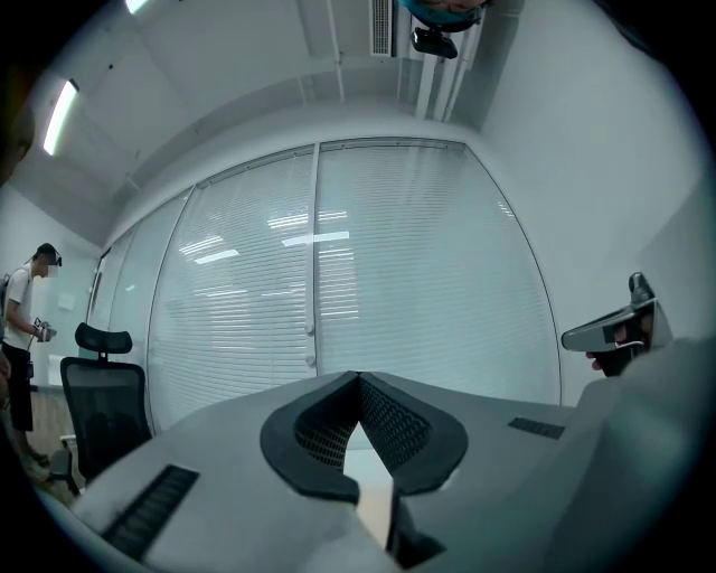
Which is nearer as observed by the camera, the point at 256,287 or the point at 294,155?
the point at 256,287

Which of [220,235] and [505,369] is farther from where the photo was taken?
[220,235]

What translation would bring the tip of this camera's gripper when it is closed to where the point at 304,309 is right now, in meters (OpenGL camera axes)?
(-0.214, -0.035, -0.503)

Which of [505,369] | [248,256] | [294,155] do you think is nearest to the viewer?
[505,369]

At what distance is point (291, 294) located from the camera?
633 mm

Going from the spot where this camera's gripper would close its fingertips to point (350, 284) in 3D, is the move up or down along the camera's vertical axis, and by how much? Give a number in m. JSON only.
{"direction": "up", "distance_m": 0.057}

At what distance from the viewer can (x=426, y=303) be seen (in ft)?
2.019

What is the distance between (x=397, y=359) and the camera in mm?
560

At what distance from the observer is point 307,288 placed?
2.094ft

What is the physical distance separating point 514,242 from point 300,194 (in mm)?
1152

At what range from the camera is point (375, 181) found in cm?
81.7

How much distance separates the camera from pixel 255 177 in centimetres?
89.8

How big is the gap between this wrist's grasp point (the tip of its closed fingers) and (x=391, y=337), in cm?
50.3

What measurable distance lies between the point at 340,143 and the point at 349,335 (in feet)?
3.898

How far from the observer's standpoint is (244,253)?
708 mm

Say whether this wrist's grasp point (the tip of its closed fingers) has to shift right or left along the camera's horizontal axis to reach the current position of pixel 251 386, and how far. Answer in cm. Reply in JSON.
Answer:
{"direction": "left", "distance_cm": 42.4}

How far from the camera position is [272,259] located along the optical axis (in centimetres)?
68.8

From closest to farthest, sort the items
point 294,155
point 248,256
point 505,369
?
point 505,369
point 248,256
point 294,155

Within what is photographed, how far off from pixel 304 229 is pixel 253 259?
0.897 ft

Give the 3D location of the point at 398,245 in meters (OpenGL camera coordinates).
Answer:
(0.165, 0.170, -0.692)

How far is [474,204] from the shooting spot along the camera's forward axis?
0.759 meters

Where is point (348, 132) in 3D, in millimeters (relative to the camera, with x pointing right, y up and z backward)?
(-81, 1107, -970)

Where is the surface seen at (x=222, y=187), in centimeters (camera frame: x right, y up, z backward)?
(-98.2, 70.4, -90.5)

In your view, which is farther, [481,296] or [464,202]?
[464,202]

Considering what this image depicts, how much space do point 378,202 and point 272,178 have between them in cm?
69.0

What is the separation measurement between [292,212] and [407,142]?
930 mm

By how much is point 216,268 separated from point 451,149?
5.444ft
